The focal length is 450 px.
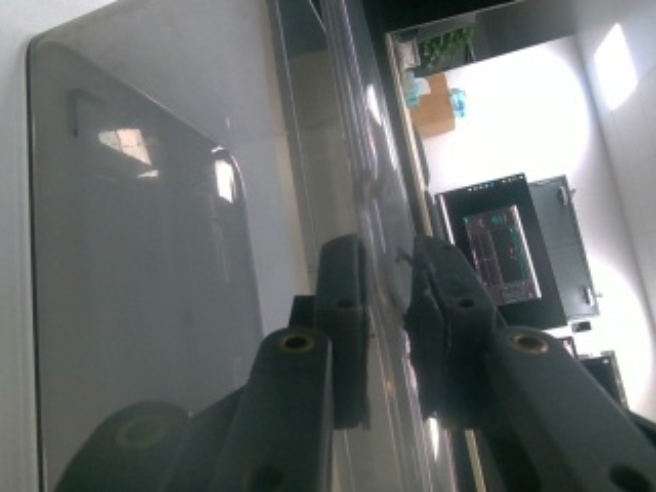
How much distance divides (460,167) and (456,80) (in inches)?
31.83

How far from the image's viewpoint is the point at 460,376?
7.6 centimetres

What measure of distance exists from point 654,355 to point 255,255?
438.9 centimetres

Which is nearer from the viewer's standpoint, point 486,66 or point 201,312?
point 201,312

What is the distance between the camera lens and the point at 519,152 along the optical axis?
12.705 feet

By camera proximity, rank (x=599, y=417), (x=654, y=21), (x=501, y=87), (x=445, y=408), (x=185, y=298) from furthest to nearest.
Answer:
(x=501, y=87) → (x=654, y=21) → (x=185, y=298) → (x=445, y=408) → (x=599, y=417)

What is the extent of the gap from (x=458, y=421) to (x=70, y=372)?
13.5 centimetres

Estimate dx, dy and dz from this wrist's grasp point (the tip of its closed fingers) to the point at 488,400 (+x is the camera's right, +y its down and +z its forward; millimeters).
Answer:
(13, 19, -39)

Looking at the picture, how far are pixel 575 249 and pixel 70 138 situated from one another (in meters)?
4.119

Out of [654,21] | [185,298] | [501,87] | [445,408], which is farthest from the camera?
[501,87]

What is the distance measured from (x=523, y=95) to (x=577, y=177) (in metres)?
0.869

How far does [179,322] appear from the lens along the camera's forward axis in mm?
218

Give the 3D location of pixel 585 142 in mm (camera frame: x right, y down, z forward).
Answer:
(2244, -903, 3764)

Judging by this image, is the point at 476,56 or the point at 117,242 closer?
the point at 117,242

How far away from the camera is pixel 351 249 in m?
0.094

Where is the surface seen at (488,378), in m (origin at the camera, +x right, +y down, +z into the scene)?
(0.027, 0.022, 0.074)

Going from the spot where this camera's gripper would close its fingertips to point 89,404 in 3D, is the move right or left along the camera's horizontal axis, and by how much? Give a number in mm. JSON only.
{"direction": "left", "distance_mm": 97}

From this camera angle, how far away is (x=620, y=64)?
332.1 centimetres

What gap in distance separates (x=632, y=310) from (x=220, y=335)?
4.313 metres

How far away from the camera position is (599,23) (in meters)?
3.481

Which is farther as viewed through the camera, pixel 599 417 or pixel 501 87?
pixel 501 87

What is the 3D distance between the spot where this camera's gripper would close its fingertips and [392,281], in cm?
1.9

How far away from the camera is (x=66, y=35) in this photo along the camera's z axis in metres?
0.169

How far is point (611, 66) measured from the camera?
135.31 inches

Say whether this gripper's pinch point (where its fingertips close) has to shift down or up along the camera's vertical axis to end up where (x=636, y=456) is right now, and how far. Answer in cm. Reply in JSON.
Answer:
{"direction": "down", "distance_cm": 1.7}

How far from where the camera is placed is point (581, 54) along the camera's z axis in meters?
3.815

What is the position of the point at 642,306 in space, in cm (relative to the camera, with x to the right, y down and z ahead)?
(265.3, 51.0, 361.4)
